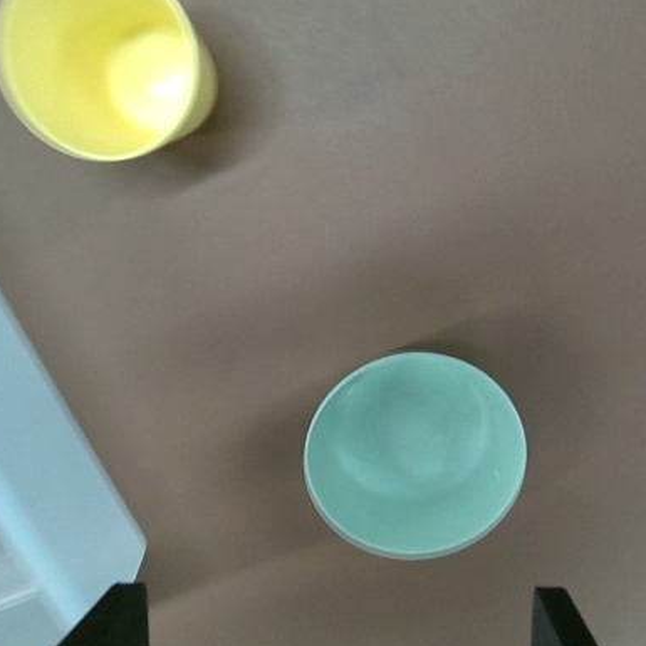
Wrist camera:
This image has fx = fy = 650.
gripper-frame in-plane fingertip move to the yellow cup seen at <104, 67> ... 0.128 m left / 0.188 m up
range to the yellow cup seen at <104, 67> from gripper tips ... 0.284 m
